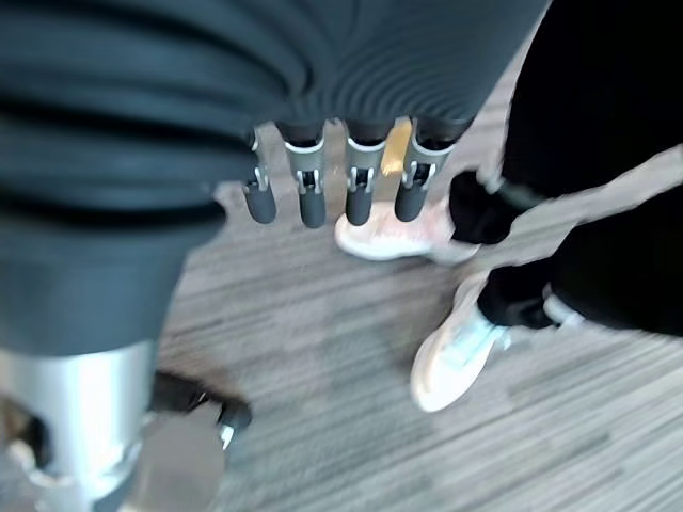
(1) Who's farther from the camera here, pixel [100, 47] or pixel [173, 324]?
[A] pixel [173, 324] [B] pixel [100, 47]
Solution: [A] pixel [173, 324]
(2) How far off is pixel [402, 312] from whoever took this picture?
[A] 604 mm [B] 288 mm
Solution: [A] 604 mm
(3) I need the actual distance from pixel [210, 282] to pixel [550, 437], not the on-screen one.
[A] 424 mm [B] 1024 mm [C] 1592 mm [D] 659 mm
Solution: [D] 659 mm
